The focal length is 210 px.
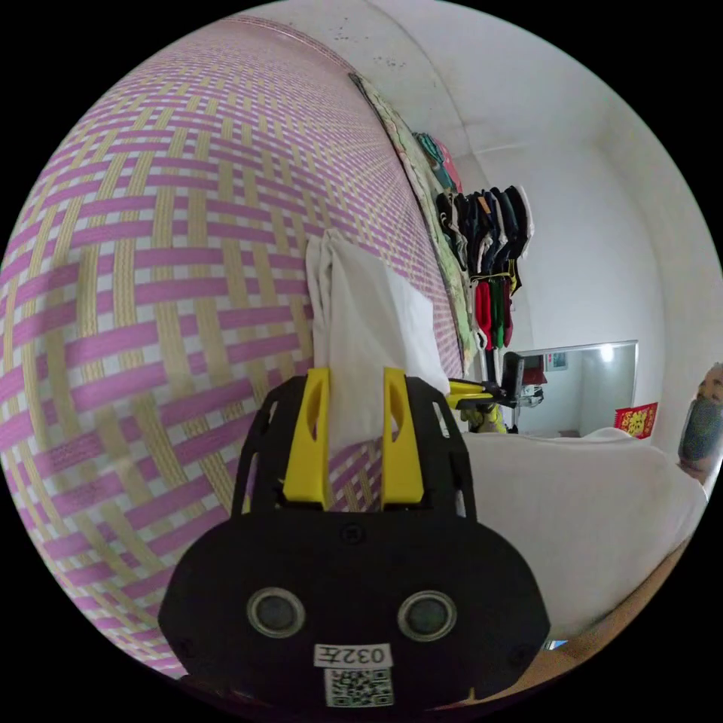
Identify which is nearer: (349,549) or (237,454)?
(349,549)

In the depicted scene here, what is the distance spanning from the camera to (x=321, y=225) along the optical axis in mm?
227

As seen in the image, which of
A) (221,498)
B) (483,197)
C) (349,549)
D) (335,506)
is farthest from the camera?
(483,197)

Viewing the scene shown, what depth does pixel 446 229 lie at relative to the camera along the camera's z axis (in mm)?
754

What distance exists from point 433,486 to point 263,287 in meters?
0.181

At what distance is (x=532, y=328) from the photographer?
64.29 inches

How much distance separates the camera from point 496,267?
1.042 m

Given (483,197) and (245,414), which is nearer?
(245,414)

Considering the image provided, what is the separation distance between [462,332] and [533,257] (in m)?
1.639

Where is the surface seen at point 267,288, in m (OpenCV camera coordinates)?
(-0.081, -0.068, 0.163)

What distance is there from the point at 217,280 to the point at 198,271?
1.6 centimetres

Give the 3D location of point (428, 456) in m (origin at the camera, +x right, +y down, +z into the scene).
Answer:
(0.024, 0.033, 0.073)

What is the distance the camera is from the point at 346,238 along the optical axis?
267 mm

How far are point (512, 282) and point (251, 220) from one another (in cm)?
147.6

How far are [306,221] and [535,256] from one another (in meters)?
2.255

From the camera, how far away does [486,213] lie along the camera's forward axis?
0.676 metres

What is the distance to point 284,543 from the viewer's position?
1.63 inches

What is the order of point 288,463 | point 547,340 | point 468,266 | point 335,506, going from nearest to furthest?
point 288,463 < point 335,506 < point 468,266 < point 547,340

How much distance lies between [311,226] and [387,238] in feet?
0.755

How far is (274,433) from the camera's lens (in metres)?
0.078

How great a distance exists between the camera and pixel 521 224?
0.644 m

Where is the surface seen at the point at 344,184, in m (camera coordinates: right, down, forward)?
(-0.032, -0.317, 0.283)
